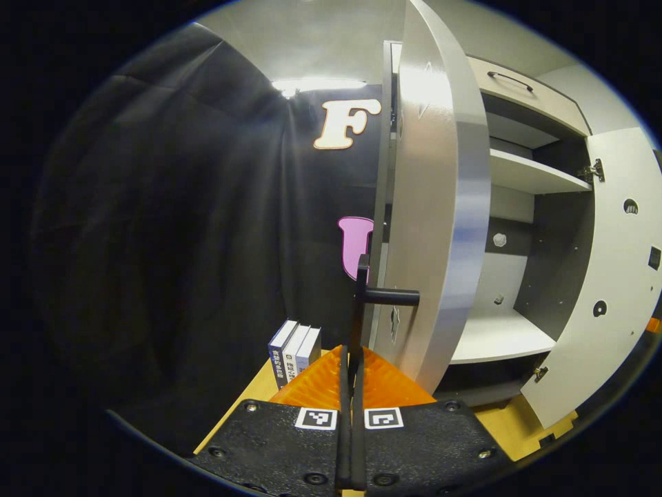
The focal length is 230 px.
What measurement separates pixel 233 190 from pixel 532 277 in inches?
42.21

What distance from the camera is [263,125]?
779 mm

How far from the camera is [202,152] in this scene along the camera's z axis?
1.778ft

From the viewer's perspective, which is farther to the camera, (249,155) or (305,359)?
(249,155)

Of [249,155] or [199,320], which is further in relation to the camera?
[249,155]

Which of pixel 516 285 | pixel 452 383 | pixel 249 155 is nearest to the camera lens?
pixel 452 383

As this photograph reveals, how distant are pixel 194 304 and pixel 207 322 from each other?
0.098 meters

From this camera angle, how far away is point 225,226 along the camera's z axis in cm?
71.9

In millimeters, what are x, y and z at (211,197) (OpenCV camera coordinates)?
(-399, -188, 637)

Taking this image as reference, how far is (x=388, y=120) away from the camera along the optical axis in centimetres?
27.7

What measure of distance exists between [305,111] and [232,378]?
4.654 ft

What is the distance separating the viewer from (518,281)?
530 millimetres

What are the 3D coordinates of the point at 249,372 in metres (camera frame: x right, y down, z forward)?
(-0.383, 0.627, 0.803)

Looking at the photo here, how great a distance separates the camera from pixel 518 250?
510 millimetres

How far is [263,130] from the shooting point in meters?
0.790

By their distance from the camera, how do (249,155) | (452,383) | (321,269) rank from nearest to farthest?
(452,383)
(249,155)
(321,269)

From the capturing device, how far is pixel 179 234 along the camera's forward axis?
54.2 centimetres

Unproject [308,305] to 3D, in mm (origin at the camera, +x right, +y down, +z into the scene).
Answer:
(-109, 303, 1005)

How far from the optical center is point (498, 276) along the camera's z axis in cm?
54.8

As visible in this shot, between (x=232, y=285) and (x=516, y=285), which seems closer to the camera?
(x=516, y=285)

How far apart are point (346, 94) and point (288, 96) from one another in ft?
0.995

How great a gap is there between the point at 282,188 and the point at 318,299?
0.600 metres

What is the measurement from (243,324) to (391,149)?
865 millimetres
